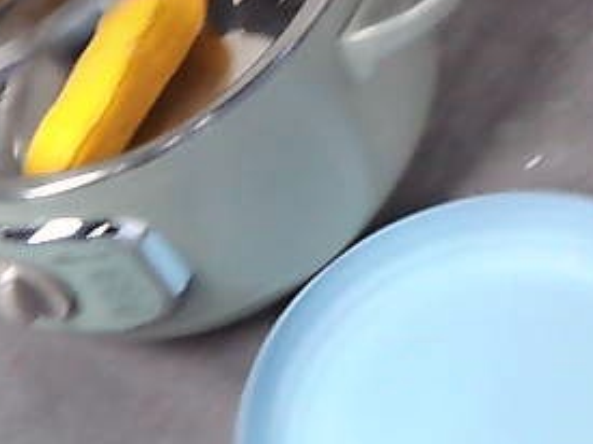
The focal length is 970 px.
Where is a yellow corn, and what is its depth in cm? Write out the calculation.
Location: (145, 35)
Endpoints: (84, 51), (156, 99)
Size in pixels = sqrt((156 - 84)**2 + (99 - 51)**2) = 87 px
True size ~ 3.9 cm
Distance from the camera = focal length * true size / size in pixels = 970 * 3.9 / 87 = 43.5 cm
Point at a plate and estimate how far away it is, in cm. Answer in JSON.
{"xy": [553, 348], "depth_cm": 38.7}
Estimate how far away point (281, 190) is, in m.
0.371
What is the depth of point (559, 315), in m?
0.391
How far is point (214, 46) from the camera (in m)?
0.487
